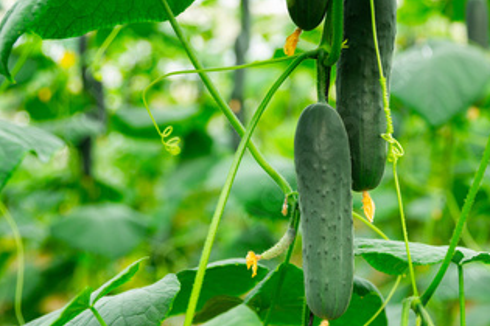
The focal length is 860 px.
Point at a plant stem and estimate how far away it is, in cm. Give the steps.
Position in the image: (229, 188)
Edge pixels: (185, 325), (301, 55)
Size in the image = √((301 − 185)² + (325 − 55)²) = 294 px
Real size ≈ 17.1 cm
Depth = focal length × real size / size in the image = 860 × 17.1 / 294 = 50.0 cm
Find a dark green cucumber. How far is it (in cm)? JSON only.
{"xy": [366, 75], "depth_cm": 55.6}
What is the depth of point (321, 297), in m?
0.507
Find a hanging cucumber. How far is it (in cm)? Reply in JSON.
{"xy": [325, 211], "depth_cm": 51.2}
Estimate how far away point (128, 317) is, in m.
0.551
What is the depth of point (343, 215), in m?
0.518
